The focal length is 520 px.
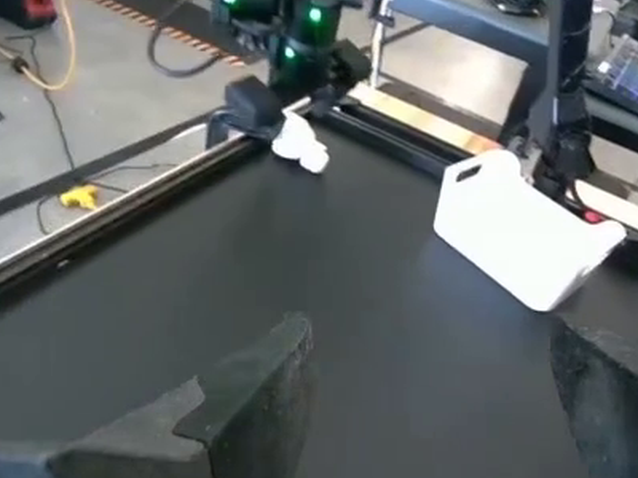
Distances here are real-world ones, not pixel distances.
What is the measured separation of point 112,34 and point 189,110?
2.977 feet

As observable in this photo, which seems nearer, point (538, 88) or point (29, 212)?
point (538, 88)

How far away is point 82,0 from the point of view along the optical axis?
10.904 feet

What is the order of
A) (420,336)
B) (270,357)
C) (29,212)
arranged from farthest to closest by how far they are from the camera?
(29,212)
(420,336)
(270,357)

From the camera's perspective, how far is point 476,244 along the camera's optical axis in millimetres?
593

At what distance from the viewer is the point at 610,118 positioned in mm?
912

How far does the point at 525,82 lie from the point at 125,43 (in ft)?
8.414

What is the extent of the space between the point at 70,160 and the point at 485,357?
6.541 feet

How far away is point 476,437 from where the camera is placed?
43.0 cm

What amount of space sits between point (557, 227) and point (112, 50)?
2844 millimetres

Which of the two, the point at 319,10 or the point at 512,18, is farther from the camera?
the point at 512,18

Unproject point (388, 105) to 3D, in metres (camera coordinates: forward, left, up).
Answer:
(0.885, -0.121, 0.229)

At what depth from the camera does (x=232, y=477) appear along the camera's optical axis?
0.067m

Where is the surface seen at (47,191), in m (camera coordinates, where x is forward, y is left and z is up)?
(1.919, 0.928, 0.162)

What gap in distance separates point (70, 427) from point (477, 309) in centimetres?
38.8

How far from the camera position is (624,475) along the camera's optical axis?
0.234 ft

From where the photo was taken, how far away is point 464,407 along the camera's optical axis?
0.452 m

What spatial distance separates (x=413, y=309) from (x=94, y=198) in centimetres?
156.4

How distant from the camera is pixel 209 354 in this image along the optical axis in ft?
1.509

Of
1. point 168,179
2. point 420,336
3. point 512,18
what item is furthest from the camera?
point 512,18

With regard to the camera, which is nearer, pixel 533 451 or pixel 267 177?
pixel 533 451

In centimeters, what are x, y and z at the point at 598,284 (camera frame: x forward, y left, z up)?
(61.8, -35.8, -5.8)

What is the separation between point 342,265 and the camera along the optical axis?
1.874ft
